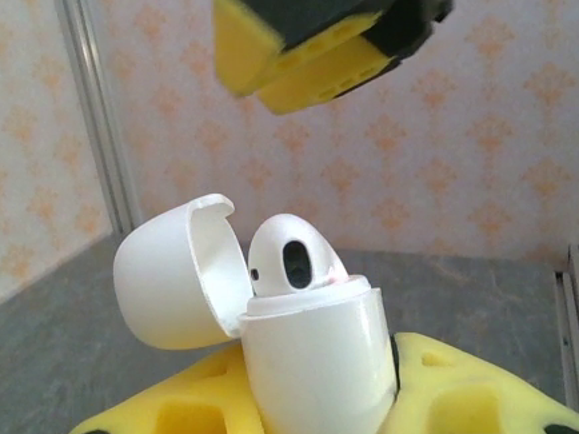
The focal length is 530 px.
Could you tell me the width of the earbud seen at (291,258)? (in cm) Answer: 1.2 cm
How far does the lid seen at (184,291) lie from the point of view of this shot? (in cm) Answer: 6.7 cm
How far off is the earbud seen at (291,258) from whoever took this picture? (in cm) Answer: 7.3 cm
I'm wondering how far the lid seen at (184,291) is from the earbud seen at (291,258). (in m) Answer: 0.015 m
